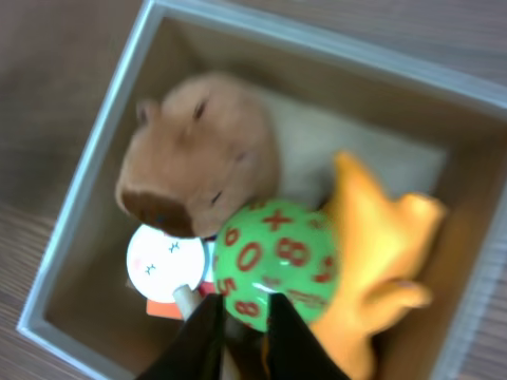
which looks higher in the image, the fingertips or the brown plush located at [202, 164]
the brown plush located at [202, 164]

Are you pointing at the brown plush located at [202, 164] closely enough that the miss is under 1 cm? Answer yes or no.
no

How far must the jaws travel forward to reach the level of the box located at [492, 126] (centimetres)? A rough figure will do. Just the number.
8

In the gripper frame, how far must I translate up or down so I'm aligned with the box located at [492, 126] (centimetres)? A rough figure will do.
3 up

